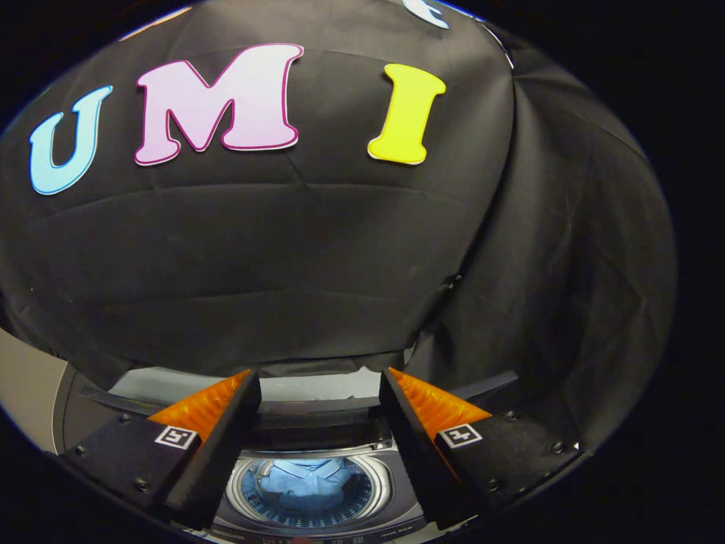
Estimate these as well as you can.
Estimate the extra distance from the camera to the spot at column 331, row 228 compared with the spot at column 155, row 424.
524mm
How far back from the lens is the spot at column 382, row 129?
456mm
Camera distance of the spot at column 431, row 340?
967mm
